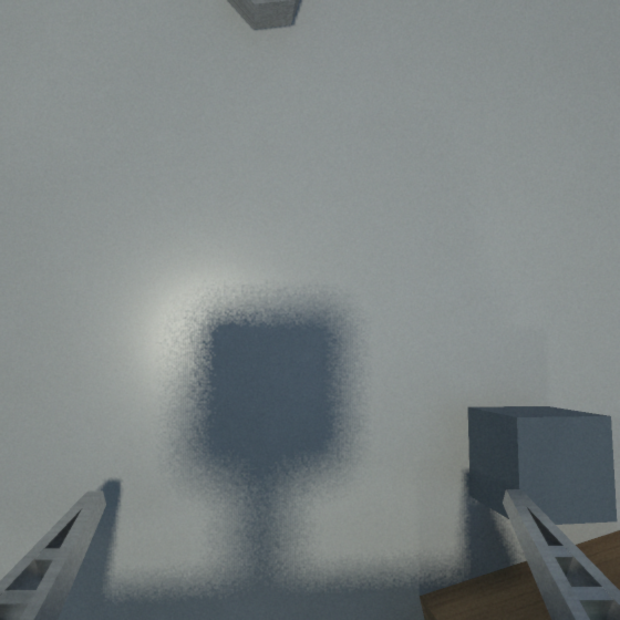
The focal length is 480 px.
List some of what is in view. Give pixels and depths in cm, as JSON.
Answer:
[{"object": "block", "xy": [544, 461], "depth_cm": 11.2}]

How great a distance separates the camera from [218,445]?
12.5 centimetres

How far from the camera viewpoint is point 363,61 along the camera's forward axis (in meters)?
0.141

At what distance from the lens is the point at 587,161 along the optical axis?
0.149 meters

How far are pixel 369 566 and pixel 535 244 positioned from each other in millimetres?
103

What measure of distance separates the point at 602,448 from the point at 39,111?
16.4cm

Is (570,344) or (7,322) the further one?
(570,344)

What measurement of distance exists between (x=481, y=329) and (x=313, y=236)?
0.180 feet

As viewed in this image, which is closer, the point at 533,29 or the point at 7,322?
the point at 7,322

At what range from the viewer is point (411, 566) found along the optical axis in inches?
5.08

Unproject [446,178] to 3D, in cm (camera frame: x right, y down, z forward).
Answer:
(4.0, -3.8, 14.2)

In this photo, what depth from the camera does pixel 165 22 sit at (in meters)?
0.134

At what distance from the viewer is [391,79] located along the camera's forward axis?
14.2 centimetres

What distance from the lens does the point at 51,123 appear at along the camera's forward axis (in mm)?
127

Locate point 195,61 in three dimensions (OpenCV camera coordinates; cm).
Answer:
(-3.2, -6.9, 13.4)

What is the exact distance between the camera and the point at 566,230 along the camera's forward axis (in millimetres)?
146
